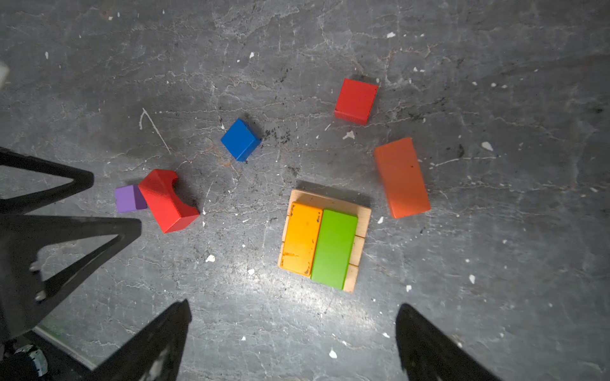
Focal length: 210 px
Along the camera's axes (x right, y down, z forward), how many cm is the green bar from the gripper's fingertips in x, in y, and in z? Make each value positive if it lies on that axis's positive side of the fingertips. 4.0, -2.2, 8.6
